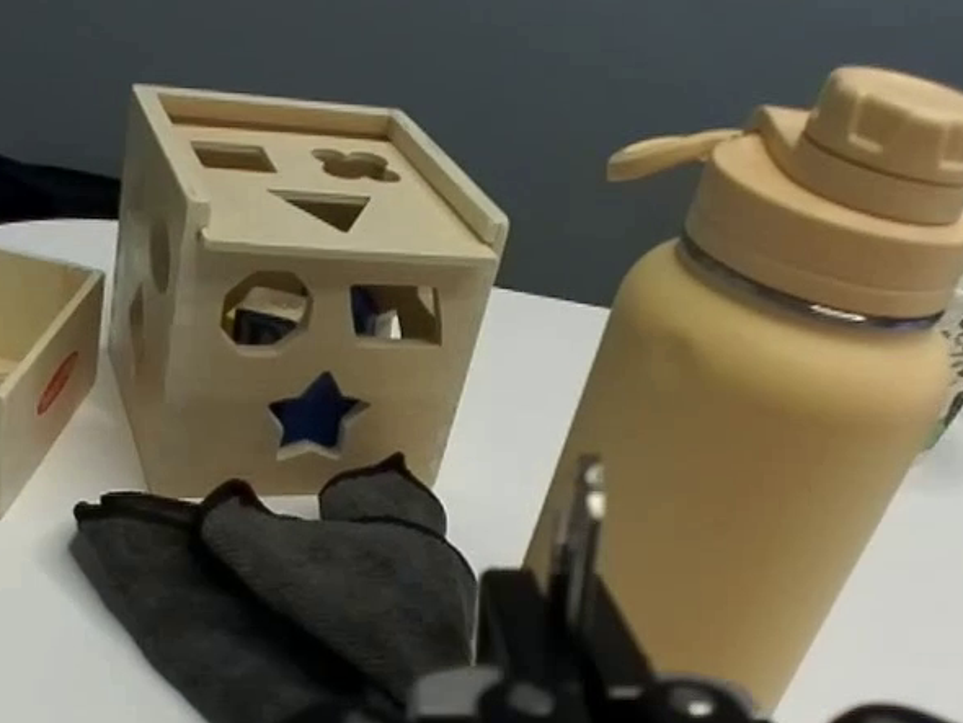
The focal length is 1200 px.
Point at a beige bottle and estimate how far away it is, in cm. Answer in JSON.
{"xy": [769, 372], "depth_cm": 29.5}
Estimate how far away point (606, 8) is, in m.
1.56
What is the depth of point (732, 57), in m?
1.57
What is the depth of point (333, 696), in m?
0.42
